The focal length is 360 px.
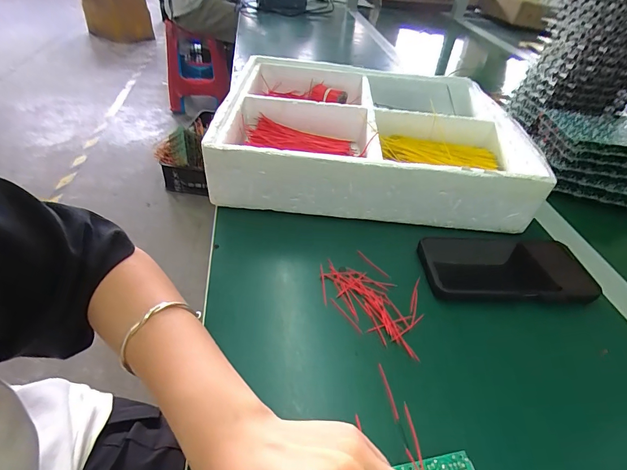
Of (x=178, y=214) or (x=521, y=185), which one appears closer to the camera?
(x=521, y=185)

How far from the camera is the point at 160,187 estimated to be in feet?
6.005

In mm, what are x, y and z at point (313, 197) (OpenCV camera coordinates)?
(0, -42, 402)

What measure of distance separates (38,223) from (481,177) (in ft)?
1.276

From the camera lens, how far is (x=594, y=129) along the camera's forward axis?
486mm

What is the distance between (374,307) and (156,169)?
1828 mm

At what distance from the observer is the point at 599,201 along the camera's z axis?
50.3 centimetres

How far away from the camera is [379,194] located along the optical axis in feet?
1.294

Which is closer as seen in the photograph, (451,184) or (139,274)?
(139,274)

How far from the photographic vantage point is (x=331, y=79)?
24.65 inches

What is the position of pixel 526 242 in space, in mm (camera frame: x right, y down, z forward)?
(252, 9, 423)

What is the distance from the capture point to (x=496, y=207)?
1.296 feet

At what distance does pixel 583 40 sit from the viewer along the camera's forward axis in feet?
1.742

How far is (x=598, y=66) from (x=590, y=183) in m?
0.208

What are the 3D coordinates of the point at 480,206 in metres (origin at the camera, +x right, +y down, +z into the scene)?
(0.184, -0.031, 0.394)

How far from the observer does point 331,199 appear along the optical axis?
15.85 inches

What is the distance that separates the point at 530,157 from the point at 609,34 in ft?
1.004

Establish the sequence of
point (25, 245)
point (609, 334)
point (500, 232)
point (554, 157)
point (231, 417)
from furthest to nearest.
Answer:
point (554, 157)
point (500, 232)
point (609, 334)
point (25, 245)
point (231, 417)

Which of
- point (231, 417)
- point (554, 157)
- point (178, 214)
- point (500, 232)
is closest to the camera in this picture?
point (231, 417)

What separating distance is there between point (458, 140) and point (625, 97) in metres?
0.332

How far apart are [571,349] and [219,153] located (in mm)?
386

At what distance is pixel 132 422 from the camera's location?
1.149 ft
